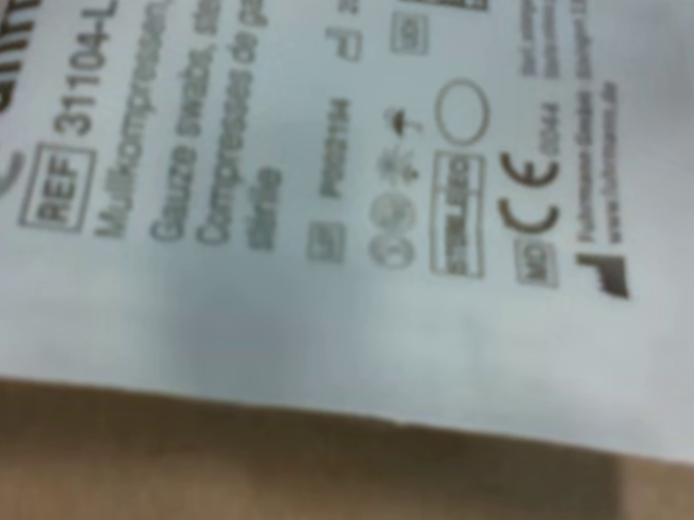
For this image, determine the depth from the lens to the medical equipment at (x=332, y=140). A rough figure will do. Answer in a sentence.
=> From where the picture was taken, the medical equipment at (x=332, y=140) is about 4 in away.
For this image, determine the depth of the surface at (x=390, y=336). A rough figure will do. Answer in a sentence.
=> From where the picture was taken, the surface at (x=390, y=336) is about 3 in away.
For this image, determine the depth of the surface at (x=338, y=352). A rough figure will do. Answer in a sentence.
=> From where the picture was taken, the surface at (x=338, y=352) is about 3 in away.
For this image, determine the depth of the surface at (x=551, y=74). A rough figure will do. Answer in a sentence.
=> From where the picture was taken, the surface at (x=551, y=74) is about 4 in away.
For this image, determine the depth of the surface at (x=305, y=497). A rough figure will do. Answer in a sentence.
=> From where the picture was taken, the surface at (x=305, y=497) is about 4 in away.
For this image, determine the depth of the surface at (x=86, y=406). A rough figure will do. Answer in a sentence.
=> From where the picture was taken, the surface at (x=86, y=406) is about 4 in away.
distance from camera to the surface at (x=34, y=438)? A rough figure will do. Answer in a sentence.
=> The image puts the surface at (x=34, y=438) at a depth of 4 in.
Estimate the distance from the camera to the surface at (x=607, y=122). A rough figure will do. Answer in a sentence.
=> Looking through the camera, the surface at (x=607, y=122) is about 4 in away.
